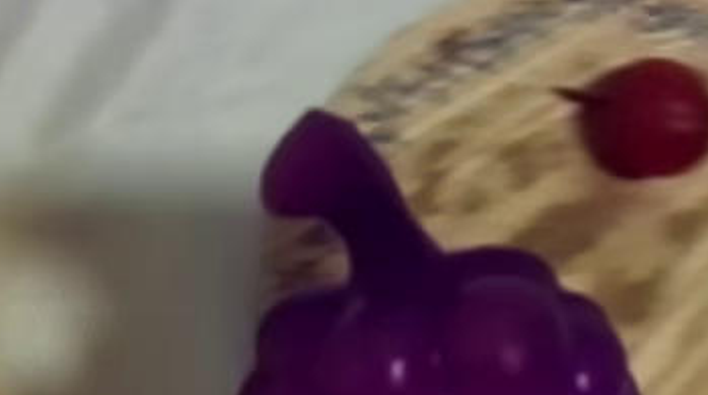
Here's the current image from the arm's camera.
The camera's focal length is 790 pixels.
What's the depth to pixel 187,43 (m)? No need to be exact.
Somewhere near 0.37 metres.
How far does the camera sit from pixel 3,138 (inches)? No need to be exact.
Approximately 14 inches.
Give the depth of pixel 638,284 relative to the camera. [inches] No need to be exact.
Roughly 13 inches from the viewpoint.
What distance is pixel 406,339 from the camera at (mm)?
Approximately 103 millimetres.
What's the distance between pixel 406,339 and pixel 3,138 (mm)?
My estimate is 325 millimetres.
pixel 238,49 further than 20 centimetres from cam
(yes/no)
Yes.
